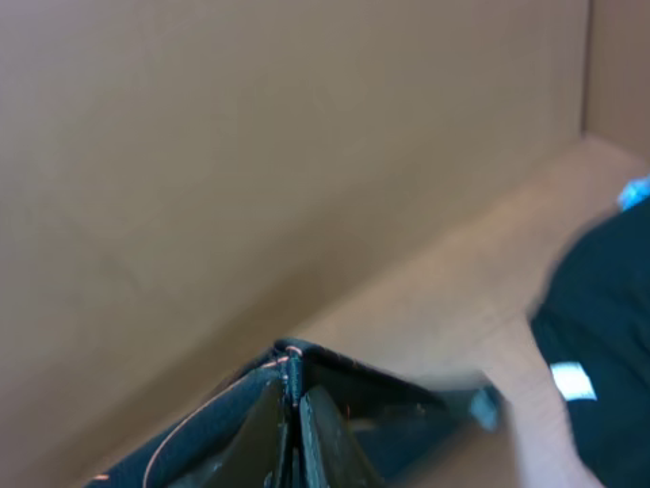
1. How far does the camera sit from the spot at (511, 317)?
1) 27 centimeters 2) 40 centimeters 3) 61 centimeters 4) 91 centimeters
3
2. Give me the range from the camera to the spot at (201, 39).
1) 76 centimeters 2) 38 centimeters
2
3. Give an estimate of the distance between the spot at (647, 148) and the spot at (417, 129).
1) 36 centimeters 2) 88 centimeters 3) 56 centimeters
1
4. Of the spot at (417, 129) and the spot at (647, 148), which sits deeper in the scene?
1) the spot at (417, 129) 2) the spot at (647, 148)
2
